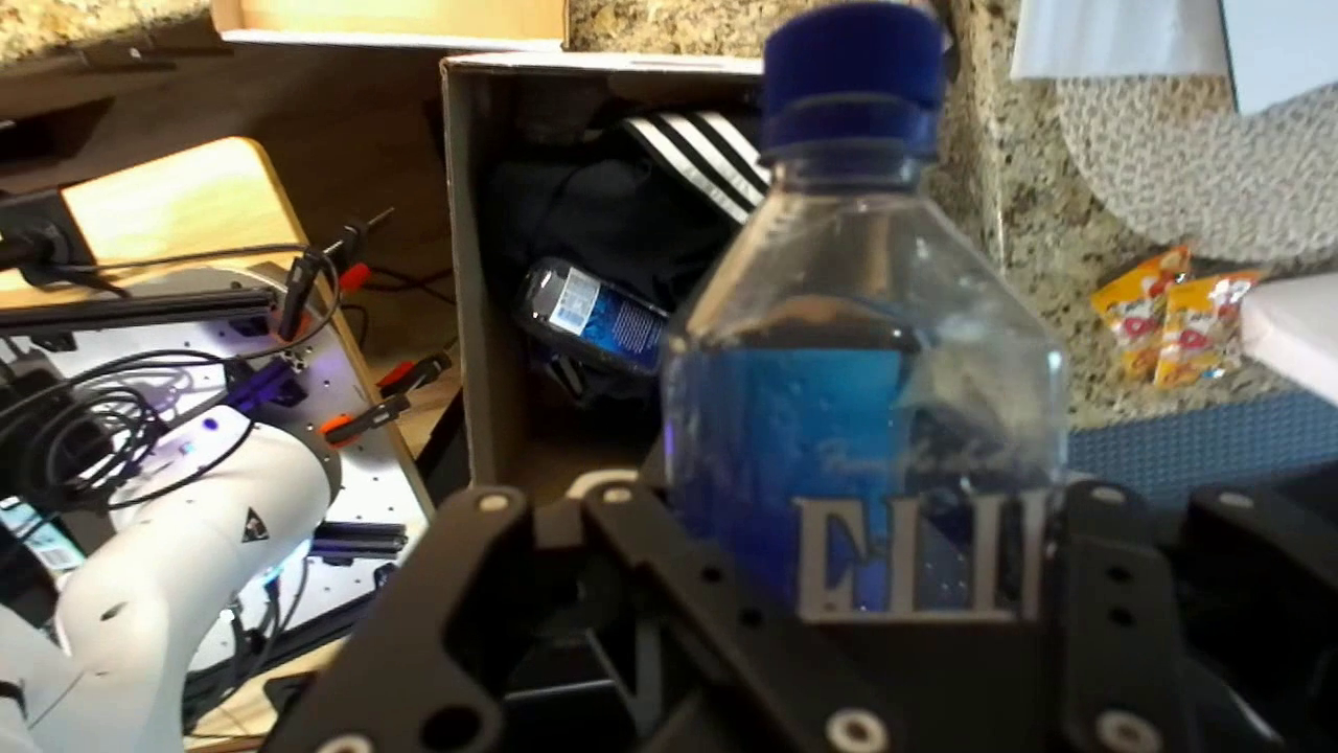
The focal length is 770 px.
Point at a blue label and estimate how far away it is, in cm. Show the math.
Pixel: (600, 314)
Endpoints: (614, 354), (641, 303)
Apparent size = sqrt((641 - 614)**2 + (354 - 303)**2) = 58 px
Real size ~ 4.9 cm
Distance = focal length * real size / apparent size = 770 * 4.9 / 58 = 65.1 cm
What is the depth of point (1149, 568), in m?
0.097
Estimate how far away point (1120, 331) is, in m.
0.746
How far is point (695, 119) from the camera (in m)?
0.545
